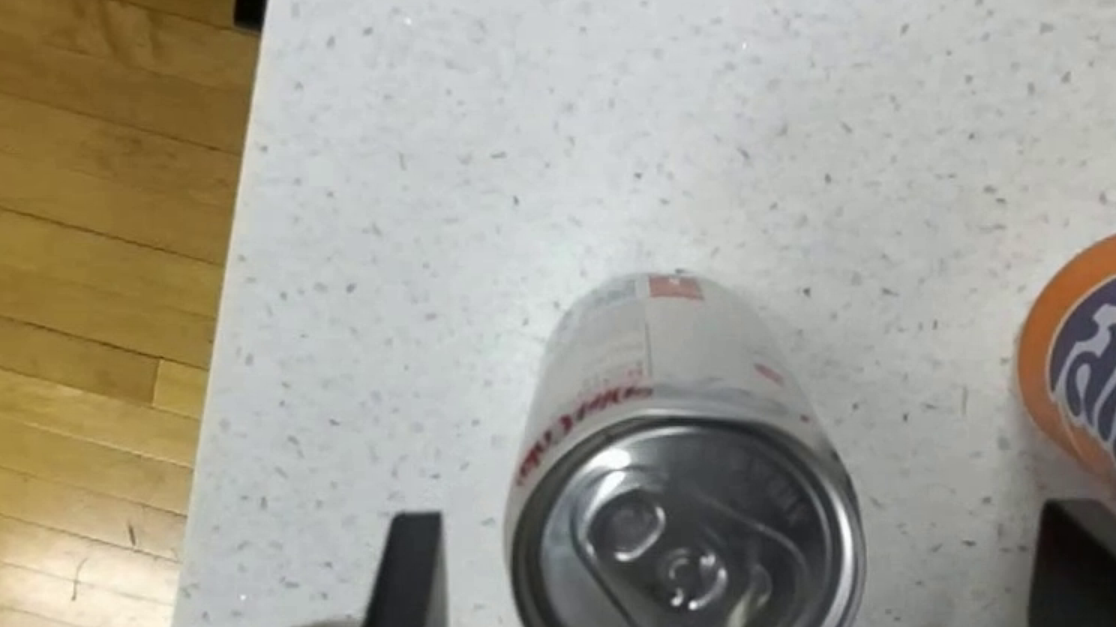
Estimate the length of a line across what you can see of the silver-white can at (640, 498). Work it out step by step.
Actual size ≈ 5.2 cm
Edges: (509, 498), (855, 498)
Apparent size = 855 − 509 = 346 px
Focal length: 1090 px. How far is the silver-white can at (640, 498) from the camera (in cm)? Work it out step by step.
Depth = focal length × actual size / apparent size = 1090 × 5.2 / 346 = 16.4 cm
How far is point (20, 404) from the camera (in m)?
1.219
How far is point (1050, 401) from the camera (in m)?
0.236
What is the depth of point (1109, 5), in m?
0.233
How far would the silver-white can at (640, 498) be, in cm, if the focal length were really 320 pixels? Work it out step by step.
Depth = focal length × actual size / apparent size = 320 × 5.2 / 346 = 4.8 cm
